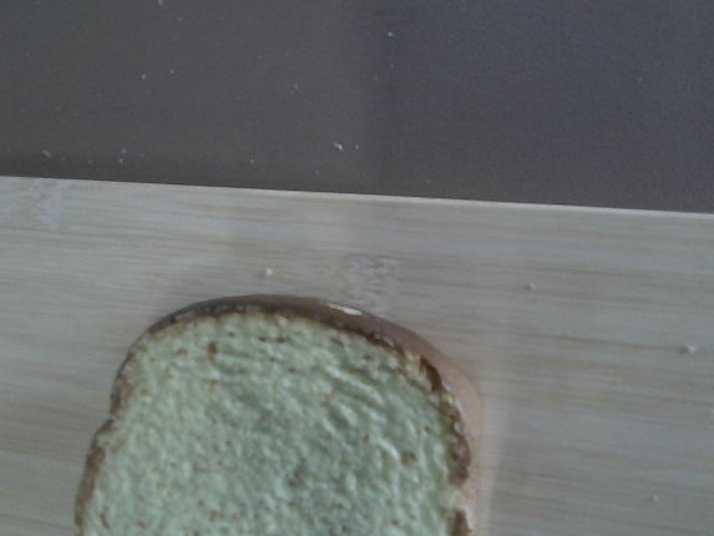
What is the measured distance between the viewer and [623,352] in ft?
0.502

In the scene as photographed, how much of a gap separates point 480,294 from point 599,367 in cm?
3.7

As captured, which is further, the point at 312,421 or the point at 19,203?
the point at 19,203

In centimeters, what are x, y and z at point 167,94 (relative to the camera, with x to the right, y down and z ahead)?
(-6.5, -5.9, 19.8)

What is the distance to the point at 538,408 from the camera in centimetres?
15.8

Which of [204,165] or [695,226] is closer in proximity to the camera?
[695,226]

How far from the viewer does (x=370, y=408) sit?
149mm

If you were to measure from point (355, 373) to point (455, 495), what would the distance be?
4.0cm

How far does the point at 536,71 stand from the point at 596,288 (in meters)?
0.067

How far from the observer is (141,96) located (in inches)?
7.90

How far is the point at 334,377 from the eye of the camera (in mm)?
151

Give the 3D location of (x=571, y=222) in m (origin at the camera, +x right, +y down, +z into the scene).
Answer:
(0.059, -0.012, 0.157)

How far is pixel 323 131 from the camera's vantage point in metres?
0.186

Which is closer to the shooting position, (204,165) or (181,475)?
(181,475)

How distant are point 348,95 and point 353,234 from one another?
0.047m

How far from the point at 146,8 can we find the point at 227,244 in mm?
91

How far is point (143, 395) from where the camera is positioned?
164 mm

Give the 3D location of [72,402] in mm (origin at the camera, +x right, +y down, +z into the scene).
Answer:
(-93, 44, 191)

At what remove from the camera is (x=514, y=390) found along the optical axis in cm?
15.9

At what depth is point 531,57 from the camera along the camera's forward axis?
0.171 meters

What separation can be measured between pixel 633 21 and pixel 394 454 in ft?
0.457
